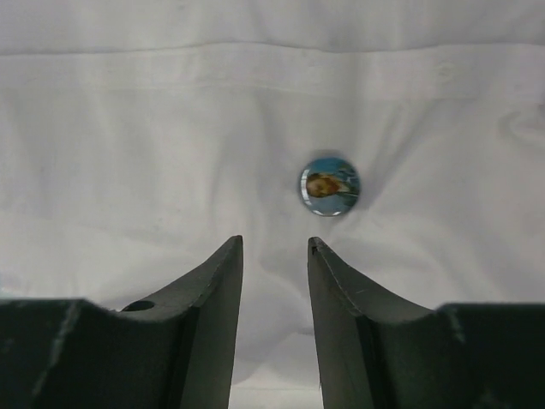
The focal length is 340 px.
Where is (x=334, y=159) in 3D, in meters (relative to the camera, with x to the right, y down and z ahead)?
(0.042, -0.030, 0.225)

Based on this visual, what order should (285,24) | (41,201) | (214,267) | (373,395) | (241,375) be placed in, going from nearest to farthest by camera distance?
(373,395), (214,267), (285,24), (241,375), (41,201)

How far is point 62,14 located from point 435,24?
27.8cm

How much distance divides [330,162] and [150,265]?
19.5 centimetres

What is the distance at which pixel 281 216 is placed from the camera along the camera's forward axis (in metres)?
0.250

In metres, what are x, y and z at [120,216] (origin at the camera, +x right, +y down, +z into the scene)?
(-0.140, 0.011, 0.308)

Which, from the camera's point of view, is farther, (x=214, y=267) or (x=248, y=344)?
(x=248, y=344)

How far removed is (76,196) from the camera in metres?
0.319

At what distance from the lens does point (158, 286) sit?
31.6 centimetres

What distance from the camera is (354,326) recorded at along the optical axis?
6.1 centimetres

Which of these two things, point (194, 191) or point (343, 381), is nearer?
point (343, 381)

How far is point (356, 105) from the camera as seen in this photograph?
0.692 ft

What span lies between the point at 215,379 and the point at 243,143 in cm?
18.1

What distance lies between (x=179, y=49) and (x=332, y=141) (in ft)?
0.429

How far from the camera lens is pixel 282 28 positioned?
0.704 feet

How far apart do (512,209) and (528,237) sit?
0.020 m

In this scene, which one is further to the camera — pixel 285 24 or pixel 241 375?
pixel 241 375

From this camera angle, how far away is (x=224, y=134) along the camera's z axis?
25.0cm

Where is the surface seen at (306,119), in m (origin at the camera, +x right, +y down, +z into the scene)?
(0.023, -0.057, 0.225)

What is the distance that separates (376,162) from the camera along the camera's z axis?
8.52 inches

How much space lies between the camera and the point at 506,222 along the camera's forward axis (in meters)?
0.197

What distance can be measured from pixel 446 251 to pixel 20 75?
1.239 ft

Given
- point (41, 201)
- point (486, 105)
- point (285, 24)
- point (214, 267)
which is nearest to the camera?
point (214, 267)
